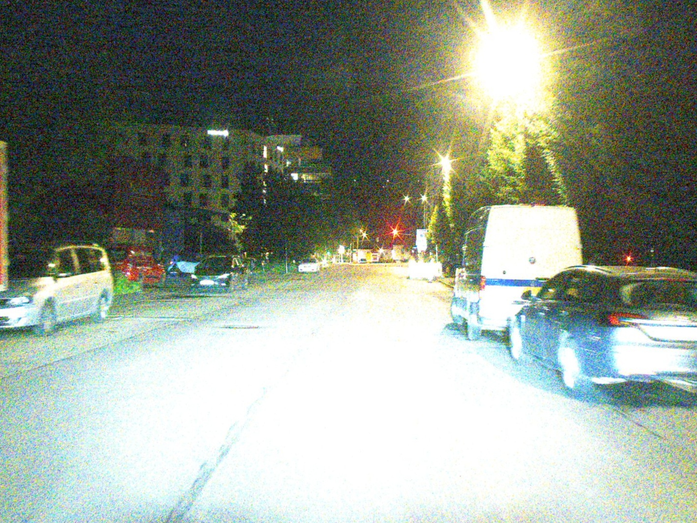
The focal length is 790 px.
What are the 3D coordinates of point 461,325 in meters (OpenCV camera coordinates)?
(2.67, 1.44, 18.67)

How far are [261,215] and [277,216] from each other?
1.64 metres

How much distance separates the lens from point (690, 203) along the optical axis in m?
17.4

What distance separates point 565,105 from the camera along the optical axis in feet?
74.5

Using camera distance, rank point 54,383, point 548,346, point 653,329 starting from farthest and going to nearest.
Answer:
point 548,346 → point 54,383 → point 653,329

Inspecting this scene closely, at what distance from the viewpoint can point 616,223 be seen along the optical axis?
71.3 feet

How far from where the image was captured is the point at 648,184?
17575 millimetres

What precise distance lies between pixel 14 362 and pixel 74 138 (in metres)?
9.63

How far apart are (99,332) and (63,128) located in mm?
5420

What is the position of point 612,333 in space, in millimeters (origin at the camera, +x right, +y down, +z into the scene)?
(2811, 729, 8474)

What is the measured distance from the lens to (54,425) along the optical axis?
281 inches

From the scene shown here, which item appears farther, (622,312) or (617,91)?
(617,91)

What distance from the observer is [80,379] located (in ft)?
31.8

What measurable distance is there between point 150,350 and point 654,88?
12.2 metres

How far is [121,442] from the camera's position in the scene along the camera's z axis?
652 centimetres

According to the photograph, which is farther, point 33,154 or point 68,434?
point 33,154

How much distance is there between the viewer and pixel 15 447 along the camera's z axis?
6.31 metres

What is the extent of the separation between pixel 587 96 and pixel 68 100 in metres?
14.1

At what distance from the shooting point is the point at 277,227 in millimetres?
78003

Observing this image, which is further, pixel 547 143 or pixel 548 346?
pixel 547 143

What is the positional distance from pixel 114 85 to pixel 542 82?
14.6 meters

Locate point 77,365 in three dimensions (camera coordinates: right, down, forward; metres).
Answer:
(-3.79, 1.39, 10.92)

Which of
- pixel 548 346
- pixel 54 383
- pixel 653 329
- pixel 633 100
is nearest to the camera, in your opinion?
pixel 653 329
